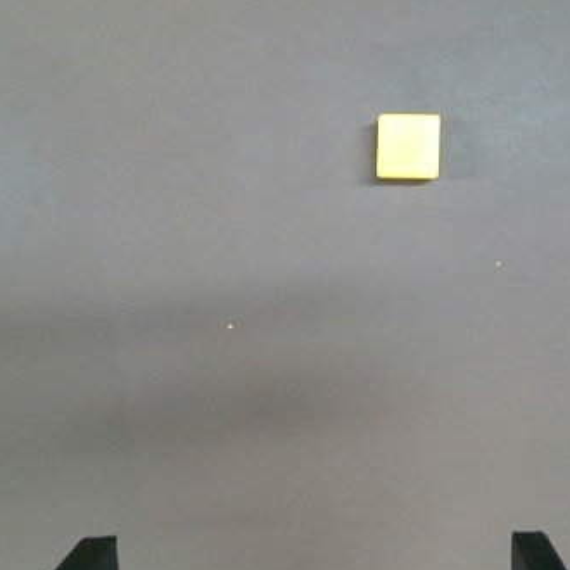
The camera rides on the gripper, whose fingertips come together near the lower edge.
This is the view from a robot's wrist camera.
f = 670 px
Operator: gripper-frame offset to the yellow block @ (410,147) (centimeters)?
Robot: The gripper should go 5.4 cm right, 14.0 cm up and 38.9 cm forward.
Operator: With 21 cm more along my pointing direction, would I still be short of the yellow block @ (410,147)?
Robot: Yes
